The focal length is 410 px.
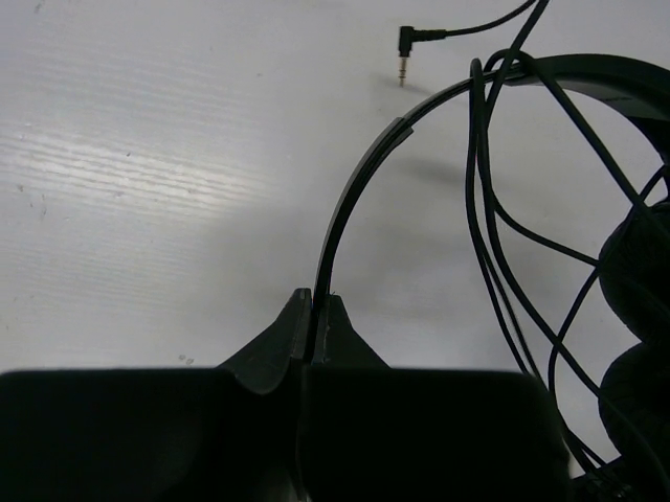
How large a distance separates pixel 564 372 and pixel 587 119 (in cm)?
19.4

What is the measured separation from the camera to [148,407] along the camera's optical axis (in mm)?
32

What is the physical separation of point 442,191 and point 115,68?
0.21 metres

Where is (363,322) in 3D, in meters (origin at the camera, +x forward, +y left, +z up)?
(0.275, -0.019, -0.045)

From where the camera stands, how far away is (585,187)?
1.012 ft

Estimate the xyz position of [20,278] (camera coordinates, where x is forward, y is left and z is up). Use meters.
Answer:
(0.225, 0.174, -0.013)

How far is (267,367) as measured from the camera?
0.08 metres

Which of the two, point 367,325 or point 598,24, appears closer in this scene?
point 367,325

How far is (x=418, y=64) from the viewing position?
0.27 metres

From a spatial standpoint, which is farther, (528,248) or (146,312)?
(528,248)

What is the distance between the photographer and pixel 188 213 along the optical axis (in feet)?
0.80

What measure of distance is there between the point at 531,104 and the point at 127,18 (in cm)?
26.5

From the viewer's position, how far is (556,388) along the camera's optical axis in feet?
1.04

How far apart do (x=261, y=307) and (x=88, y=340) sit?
100 millimetres

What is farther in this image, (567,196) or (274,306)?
(567,196)

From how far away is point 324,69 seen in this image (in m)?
0.26

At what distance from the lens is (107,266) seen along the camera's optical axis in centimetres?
23.5

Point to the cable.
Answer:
(488, 210)
